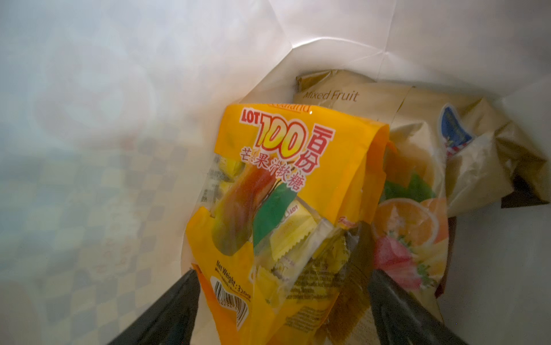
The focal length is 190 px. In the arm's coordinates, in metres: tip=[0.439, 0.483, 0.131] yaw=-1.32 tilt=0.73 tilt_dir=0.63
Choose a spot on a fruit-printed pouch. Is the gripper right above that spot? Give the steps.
Fruit-printed pouch: at (295, 181)
Spot straight below the gripper: (287, 273)
Error right in the picture: about 0.005 m
Error up in the picture: about 0.047 m
Picture right, in the arm's axes = (cos(yaw), sin(yaw)) = (cos(-1.32), sin(-1.32)) = (0.248, -0.969)
Picture up, in the arm's axes = (-sin(yaw), cos(yaw)) = (0.969, 0.248)
Move = error right * picture right + error up * picture up = 0.005 * (0.248, -0.969) + 0.047 * (0.969, 0.248) = (0.047, 0.007) m
Goal = tip + move = (0.439, 0.483) + (0.047, 0.007) = (0.486, 0.490) m
Distance to move = sqrt(0.047^2 + 0.007^2) = 0.048 m
Lined up (within 0.02 m)? 0.048 >= 0.02, so no
